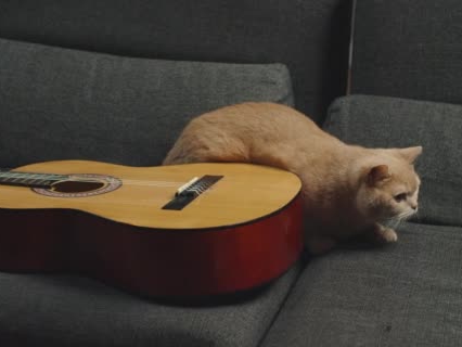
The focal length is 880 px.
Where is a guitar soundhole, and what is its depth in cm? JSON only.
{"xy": [81, 185], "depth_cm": 134.3}
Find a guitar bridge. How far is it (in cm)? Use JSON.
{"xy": [191, 191], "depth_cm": 125.7}
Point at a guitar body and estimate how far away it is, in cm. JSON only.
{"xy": [143, 229], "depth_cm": 114.0}
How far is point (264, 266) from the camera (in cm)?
119.9
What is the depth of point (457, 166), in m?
1.420
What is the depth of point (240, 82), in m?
1.553
